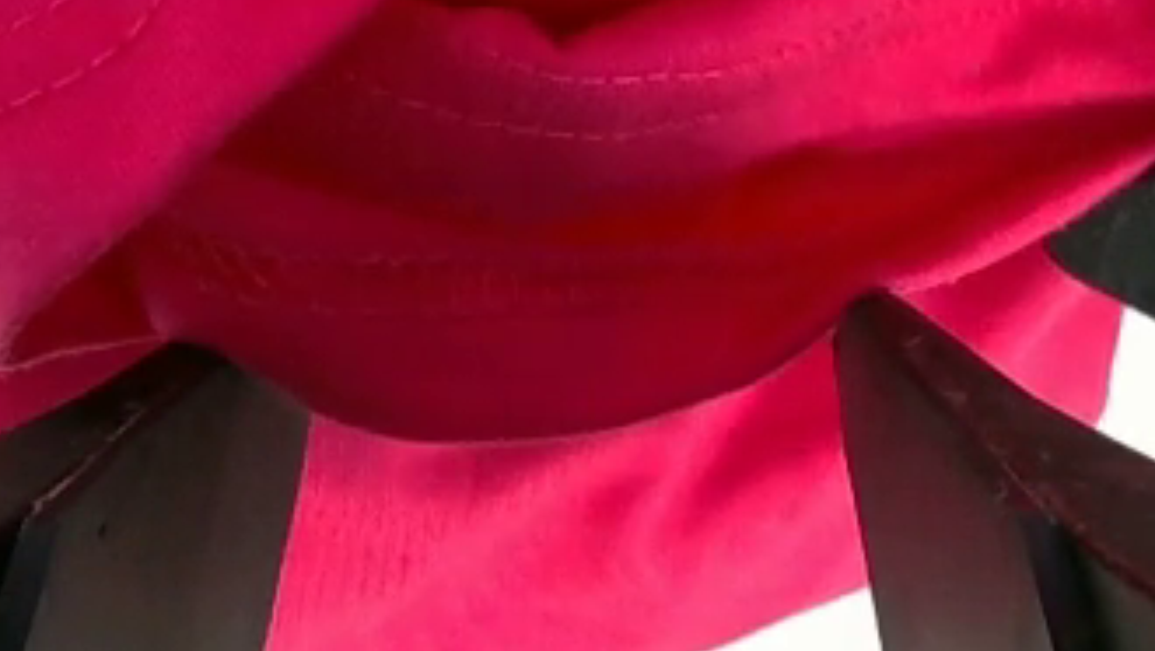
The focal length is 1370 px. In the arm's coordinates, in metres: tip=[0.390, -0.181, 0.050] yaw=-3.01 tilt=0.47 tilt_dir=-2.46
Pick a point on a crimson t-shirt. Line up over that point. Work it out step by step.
Crimson t-shirt: pixel (652, 113)
Where the gripper would land: (572, 315)
Error right in the picture ~ 0.008 m
Error up in the picture ~ 0.028 m
Picture right, in the arm's axes = (cos(yaw), sin(yaw)) = (cos(-3.01), sin(-3.01)) = (-0.991, -0.131)
Picture up, in the arm's axes = (-sin(yaw), cos(yaw)) = (0.131, -0.991)
Move = error right * picture right + error up * picture up = 0.008 * (-0.991, -0.131) + 0.028 * (0.131, -0.991) = (-0.004, -0.029) m
New position = tip + move = (0.390, -0.181) + (-0.004, -0.029) = (0.386, -0.210) m
Length of the move = sqrt((-0.004)**2 + (-0.029)**2) = 0.029 m
Already lined up (within 0.02 m)? 0.029 >= 0.02, so no
